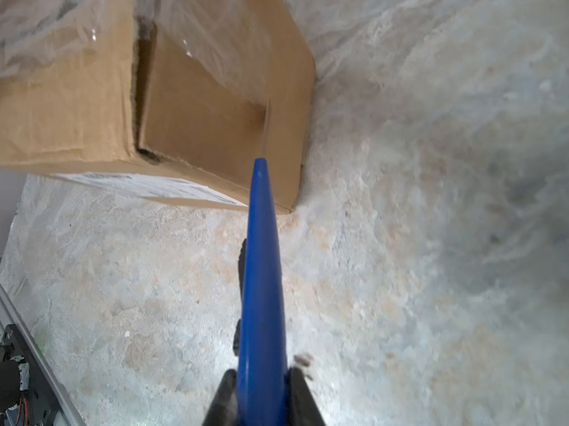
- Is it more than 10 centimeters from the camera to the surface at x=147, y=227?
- Yep.
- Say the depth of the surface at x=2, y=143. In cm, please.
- 15.5 centimeters.
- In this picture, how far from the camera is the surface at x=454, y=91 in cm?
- About 20.7 centimeters from the camera.
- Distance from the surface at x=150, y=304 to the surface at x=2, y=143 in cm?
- Close to 20.1 centimeters.
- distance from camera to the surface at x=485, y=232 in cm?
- Its depth is about 18.6 centimeters.
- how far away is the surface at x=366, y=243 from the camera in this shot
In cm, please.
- 21.4 centimeters or so.
